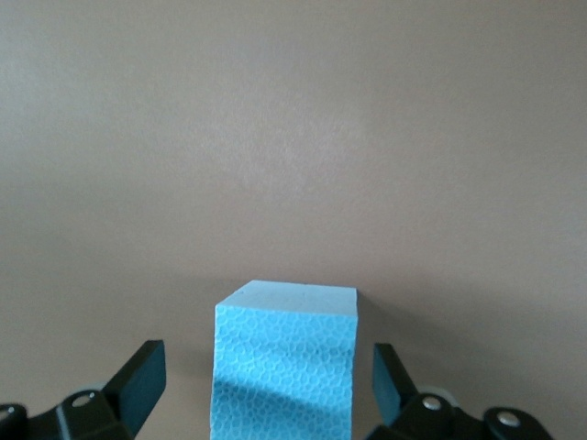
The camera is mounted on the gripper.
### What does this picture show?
A light blue block with a textured side sits on a plain greyish-beige surface between the two black fingers of a gripper.

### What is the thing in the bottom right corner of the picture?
It is a black gripper finger with silver-coloured screws.

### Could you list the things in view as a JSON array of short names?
["light blue block", "left black gripper finger", "right black gripper finger", "plain greyish-beige surface"]

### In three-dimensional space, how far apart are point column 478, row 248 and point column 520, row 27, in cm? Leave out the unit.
11.8

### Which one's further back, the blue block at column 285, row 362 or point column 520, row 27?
point column 520, row 27

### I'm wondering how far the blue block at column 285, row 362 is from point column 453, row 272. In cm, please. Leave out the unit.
10.4

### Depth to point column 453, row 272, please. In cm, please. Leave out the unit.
18.8

